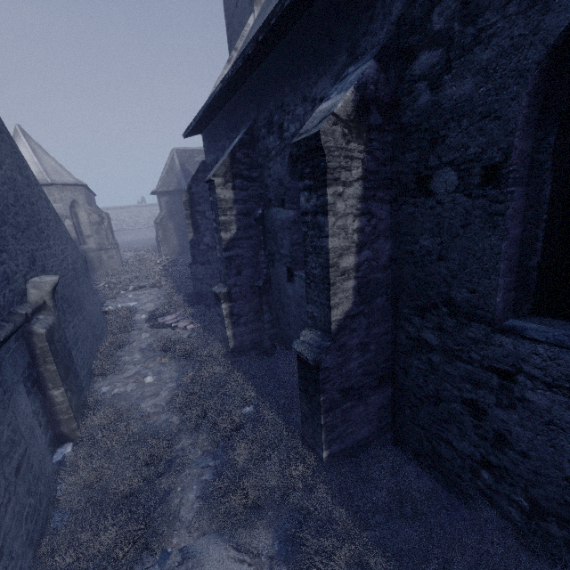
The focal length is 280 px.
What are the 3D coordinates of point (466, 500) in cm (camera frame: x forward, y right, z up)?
(366, 233, -277)

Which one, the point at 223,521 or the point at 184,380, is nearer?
the point at 223,521

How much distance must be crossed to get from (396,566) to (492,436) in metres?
1.78

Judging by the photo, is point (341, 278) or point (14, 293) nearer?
point (341, 278)

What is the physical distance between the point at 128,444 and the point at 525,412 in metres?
5.90

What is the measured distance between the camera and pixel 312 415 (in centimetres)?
430

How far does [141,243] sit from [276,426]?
62544 millimetres

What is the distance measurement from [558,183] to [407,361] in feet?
8.96

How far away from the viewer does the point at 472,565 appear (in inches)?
117

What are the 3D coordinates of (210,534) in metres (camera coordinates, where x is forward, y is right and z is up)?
(3.84, -1.00, -3.37)

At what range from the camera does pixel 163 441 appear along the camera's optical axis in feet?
17.4

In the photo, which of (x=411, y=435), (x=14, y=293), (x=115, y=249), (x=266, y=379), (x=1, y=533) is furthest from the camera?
(x=115, y=249)

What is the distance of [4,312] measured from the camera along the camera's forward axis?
177 inches

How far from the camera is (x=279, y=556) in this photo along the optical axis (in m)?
3.55

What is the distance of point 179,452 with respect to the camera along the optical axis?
17.1 feet

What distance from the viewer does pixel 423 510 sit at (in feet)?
11.8

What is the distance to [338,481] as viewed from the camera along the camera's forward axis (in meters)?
4.04

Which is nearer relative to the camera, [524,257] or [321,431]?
[524,257]

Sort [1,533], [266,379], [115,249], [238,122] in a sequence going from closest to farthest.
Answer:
[1,533], [266,379], [238,122], [115,249]

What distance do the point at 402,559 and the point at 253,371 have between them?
15.4 ft

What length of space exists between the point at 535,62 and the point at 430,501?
5.07 meters

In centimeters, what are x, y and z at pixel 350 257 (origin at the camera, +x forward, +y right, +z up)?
(378, 87, 36)

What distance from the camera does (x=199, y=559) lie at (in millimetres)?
3596
